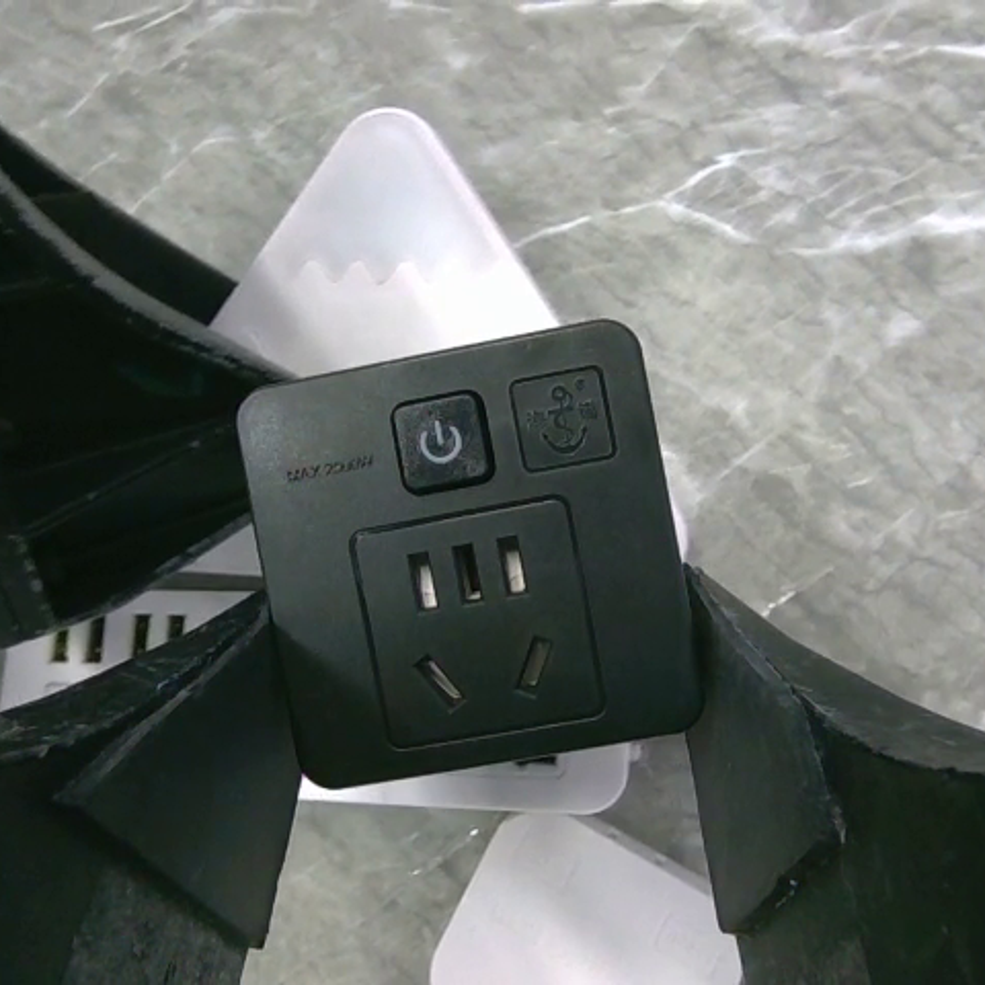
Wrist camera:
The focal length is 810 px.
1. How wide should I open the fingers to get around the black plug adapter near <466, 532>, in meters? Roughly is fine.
I'd estimate 0.06 m.
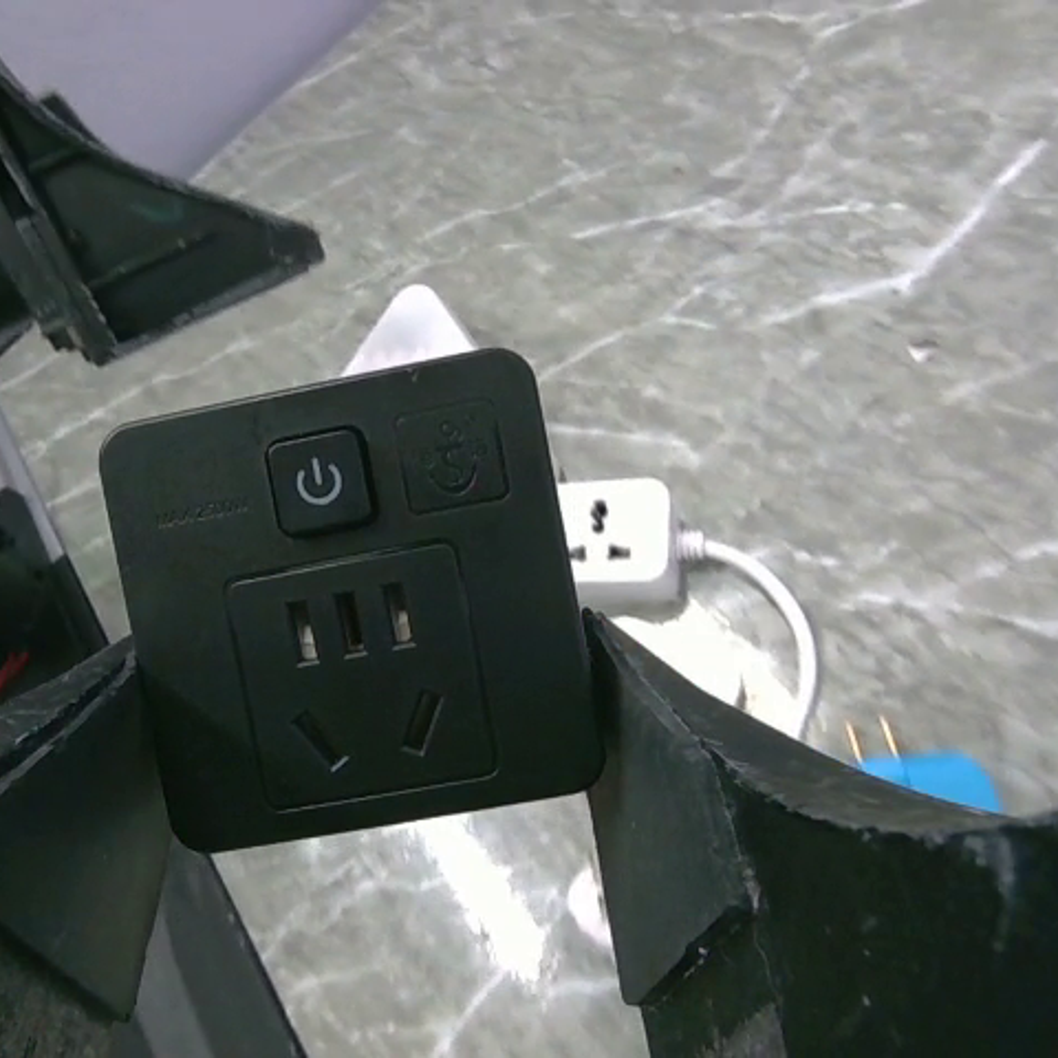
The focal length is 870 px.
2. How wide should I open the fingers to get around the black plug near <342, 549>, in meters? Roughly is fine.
I'd estimate 0.06 m.
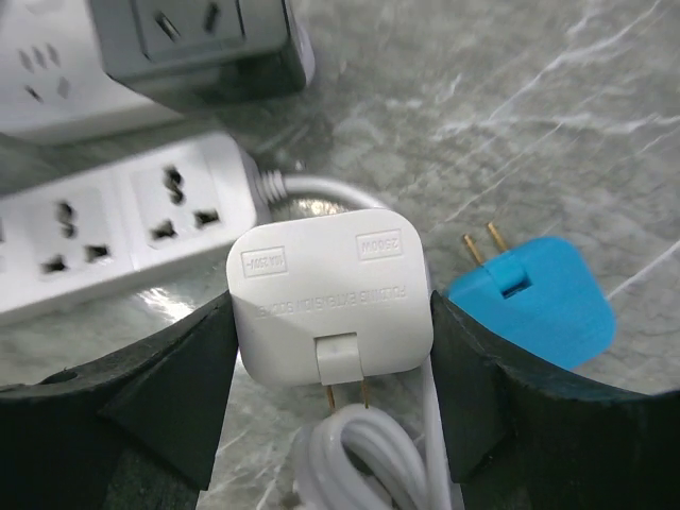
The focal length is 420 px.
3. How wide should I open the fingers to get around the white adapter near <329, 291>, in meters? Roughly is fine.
I'd estimate 0.06 m.
